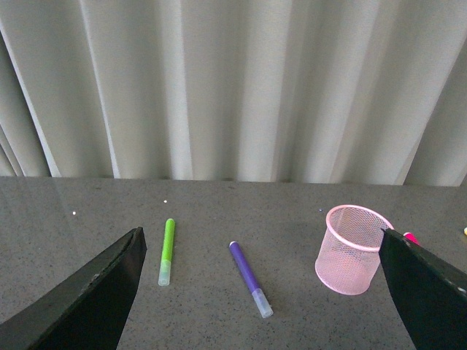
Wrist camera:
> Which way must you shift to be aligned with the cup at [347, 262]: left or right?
Right.
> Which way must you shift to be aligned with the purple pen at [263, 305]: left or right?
Right.
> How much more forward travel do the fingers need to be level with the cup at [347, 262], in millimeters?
191 millimeters.
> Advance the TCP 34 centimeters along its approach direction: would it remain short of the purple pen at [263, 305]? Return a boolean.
False
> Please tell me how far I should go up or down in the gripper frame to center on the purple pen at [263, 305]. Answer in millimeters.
Down 262 millimeters.
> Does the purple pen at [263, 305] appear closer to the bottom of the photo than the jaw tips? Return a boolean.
True.
